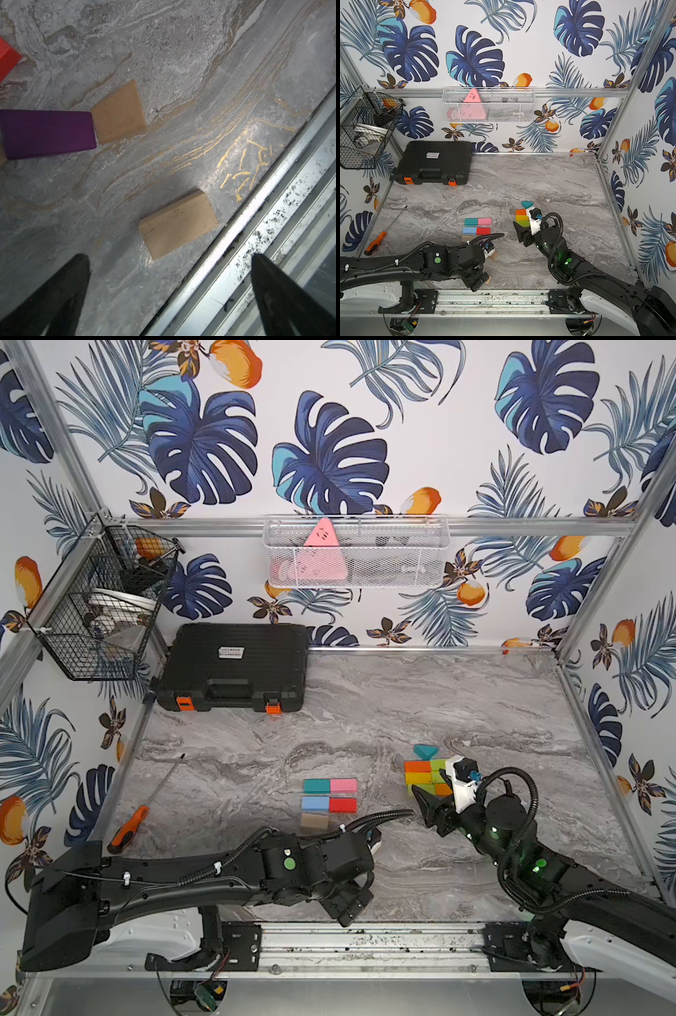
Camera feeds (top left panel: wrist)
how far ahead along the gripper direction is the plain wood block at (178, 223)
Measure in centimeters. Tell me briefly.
About 5.1 centimetres, forward only.
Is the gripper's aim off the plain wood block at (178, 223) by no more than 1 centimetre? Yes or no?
no
